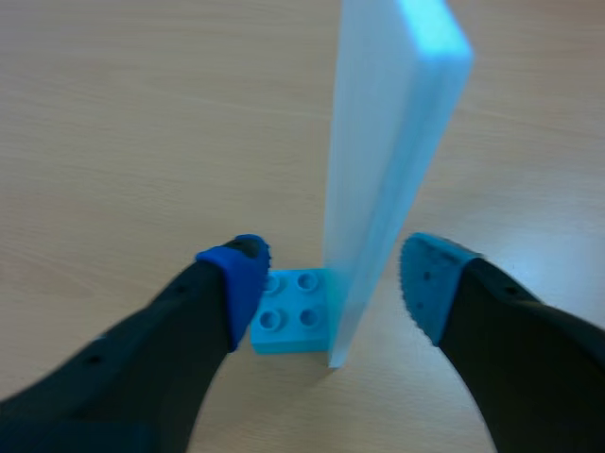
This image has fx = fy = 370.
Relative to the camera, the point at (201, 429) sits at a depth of 14.6 cm.
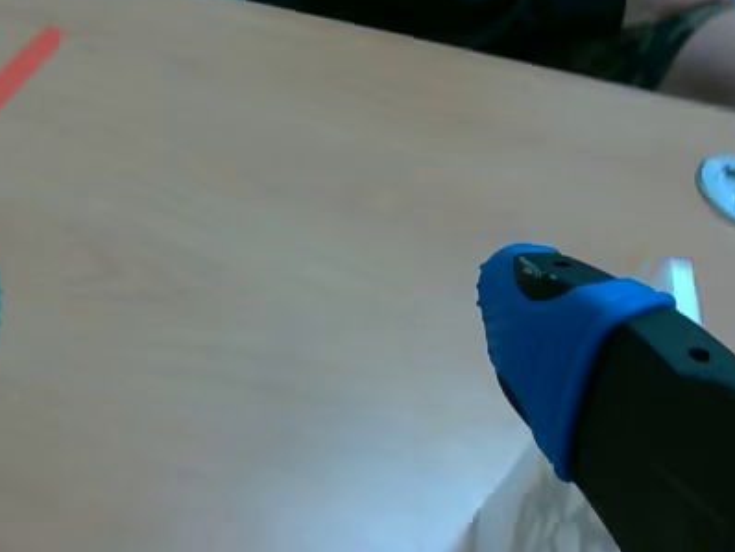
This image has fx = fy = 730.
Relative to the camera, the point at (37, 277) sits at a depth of 33.7 cm.
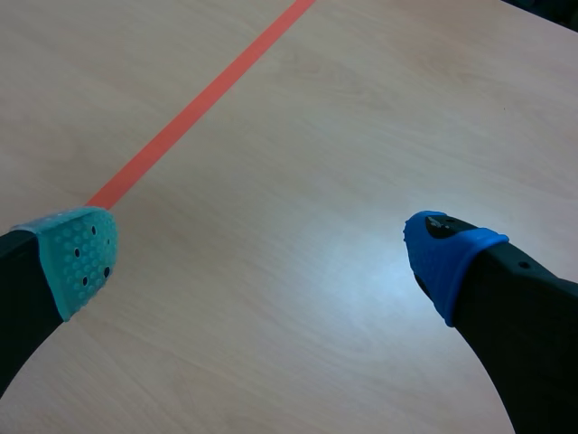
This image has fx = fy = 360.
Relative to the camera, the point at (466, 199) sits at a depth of 35.3 cm.
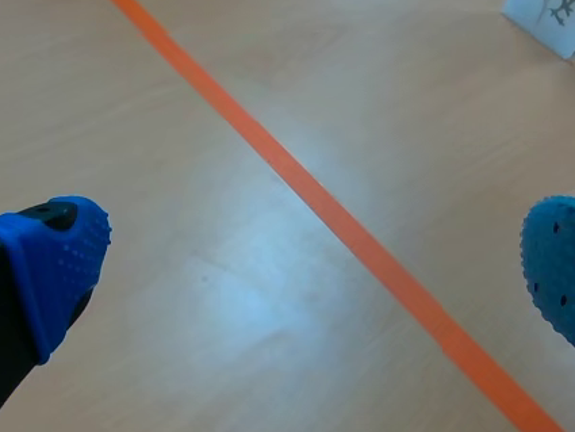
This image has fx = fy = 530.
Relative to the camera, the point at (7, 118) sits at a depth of 41.6 cm.
